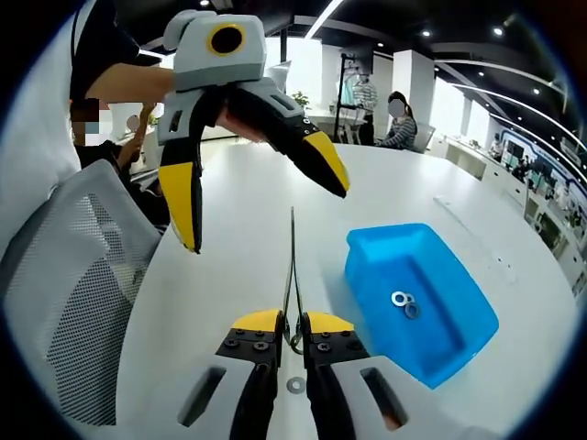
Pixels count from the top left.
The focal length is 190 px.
From where this photo was taken, how far away is the spot at (269, 159) (millimeters)? Answer: 524 mm
For the spot at (349, 362) and the spot at (379, 79), whose distance to the camera is larger? Answer: the spot at (379, 79)
From the camera's point of view, is the spot at (444, 308) more than 400 mm away? True or false? Answer: false
